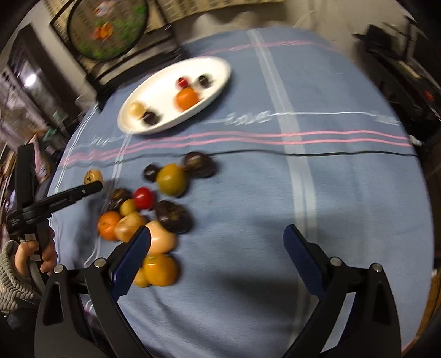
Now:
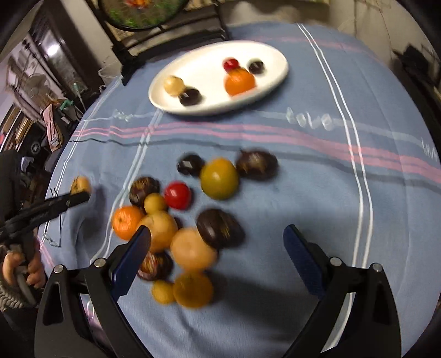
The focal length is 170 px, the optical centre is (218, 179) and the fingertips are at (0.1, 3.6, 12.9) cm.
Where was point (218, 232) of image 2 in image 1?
[168, 218]
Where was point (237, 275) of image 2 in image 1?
[194, 256]
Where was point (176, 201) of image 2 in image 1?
[142, 202]
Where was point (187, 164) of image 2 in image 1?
[150, 173]
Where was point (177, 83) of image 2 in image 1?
[140, 107]
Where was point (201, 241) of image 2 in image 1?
[161, 228]
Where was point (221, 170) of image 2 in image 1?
[170, 172]
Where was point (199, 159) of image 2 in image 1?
[158, 167]
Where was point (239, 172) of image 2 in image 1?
[187, 172]
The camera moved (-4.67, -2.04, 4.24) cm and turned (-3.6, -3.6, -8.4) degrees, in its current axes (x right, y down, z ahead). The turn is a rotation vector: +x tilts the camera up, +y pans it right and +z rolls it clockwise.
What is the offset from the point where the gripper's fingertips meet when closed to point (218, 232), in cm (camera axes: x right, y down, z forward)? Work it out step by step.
In image 1: (168, 218)
Lens distortion: too large to triangulate
Depth ≈ 13.6 cm
Right of the camera ≈ 0.0 cm
Down from the camera ≈ 4.4 cm
Offset = (right, down, depth) − fingertips = (0.0, 4.4, 13.6) − (0.1, 3.6, 12.9) = (-0.1, 0.8, 0.7) cm
Would the fingertips close on that exact spot? yes
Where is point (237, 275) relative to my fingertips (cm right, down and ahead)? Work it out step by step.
In image 1: (194, 256)
Lens distortion: too large to triangulate
Depth ≈ 14.5 cm
Right of the camera ≈ 1.9 cm
Down from the camera ≈ 9.2 cm
Offset = (right, down, depth) − fingertips = (1.9, 9.2, 14.5) − (0.1, 3.6, 12.9) = (1.8, 5.6, 1.6) cm
Would the fingertips close on that exact spot? no
